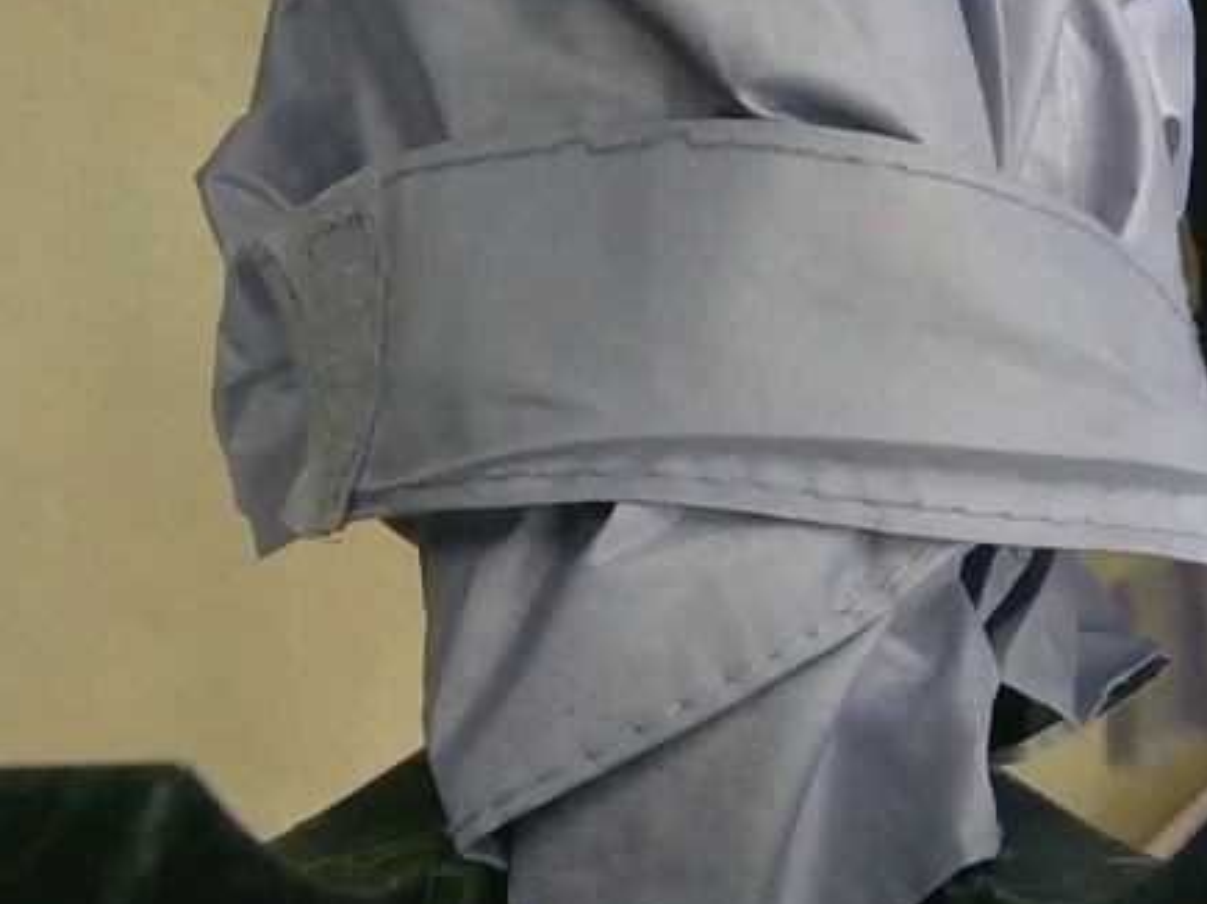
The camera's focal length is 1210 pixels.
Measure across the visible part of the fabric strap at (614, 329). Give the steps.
True size ≈ 8.0 cm
Endpoints: (290, 318), (1194, 351)
Size in pixels = √((1194 - 290)² + (351 - 318)²) = 905 px
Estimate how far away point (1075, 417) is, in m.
0.088
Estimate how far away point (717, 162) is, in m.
0.093
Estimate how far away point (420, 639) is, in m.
0.382
